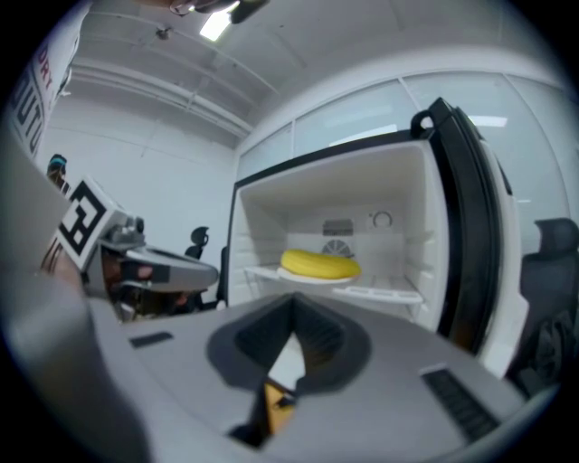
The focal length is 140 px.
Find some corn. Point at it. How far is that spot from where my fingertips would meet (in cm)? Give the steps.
Where the fingertips would meet: at (283, 293), depth: about 10.7 cm
Corn: at (300, 262), depth: about 24.5 cm
Ahead = object depth - fingertip depth = 24.5 - 10.7 = 13.8 cm
Right of the fingertips: about 2.4 cm
Down from the fingertips: about 0.8 cm
Distance = sqrt(ahead^2 + right^2 + down^2) = sqrt(13.8^2 + 2.4^2 + 0.8^2) = 14.0 cm
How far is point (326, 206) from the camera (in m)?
0.369
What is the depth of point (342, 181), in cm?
21.9
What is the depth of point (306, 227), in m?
0.411
